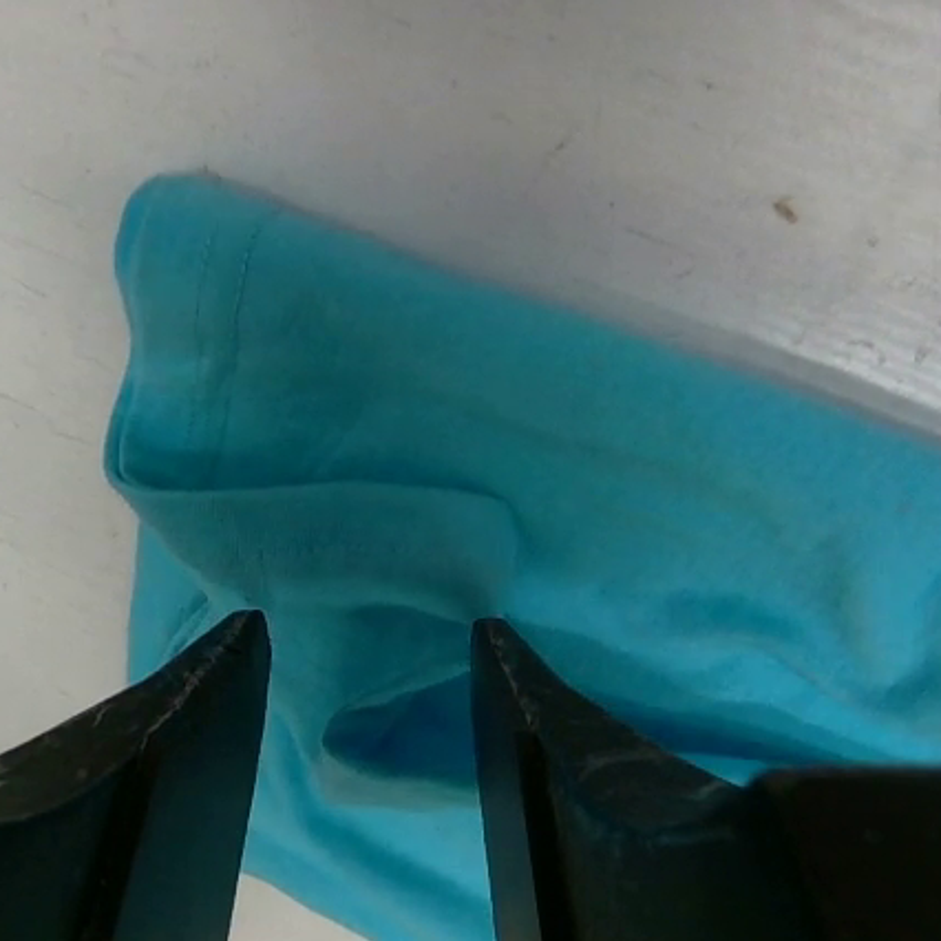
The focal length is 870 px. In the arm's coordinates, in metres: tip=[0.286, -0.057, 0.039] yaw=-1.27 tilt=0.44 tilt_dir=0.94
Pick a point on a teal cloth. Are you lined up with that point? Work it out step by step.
Teal cloth: at (385, 451)
Going straight down, the gripper lands at: (390, 587)
Error right in the image ≈ -0.002 m
Error up in the image ≈ 0.024 m
Image right, in the arm's axes = (cos(yaw), sin(yaw)) = (cos(-1.27), sin(-1.27)) = (0.296, -0.955)
Image up, in the arm's axes = (-sin(yaw), cos(yaw)) = (0.955, 0.296)
Move = error right * image right + error up * image up = -0.002 * (0.296, -0.955) + 0.024 * (0.955, 0.296) = (0.022, 0.009) m
Goal = tip + move = (0.286, -0.057) + (0.022, 0.009) = (0.308, -0.048) m
Length of the move = sqrt(0.022^2 + 0.009^2) = 0.024 m
Lined up (within 0.02 m)? 0.024 >= 0.02, so no
